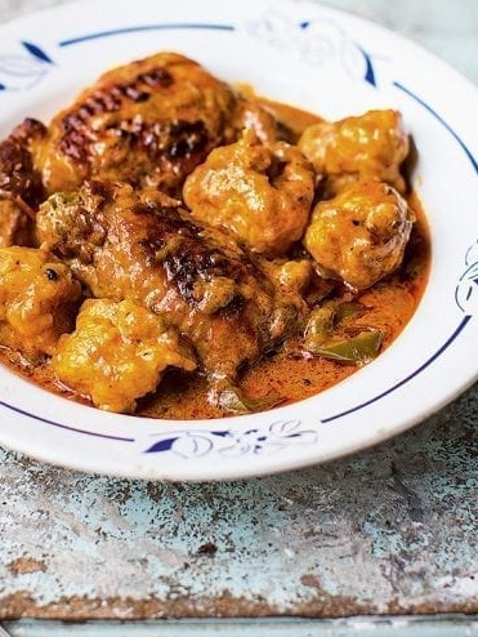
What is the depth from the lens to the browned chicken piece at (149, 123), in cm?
68.4
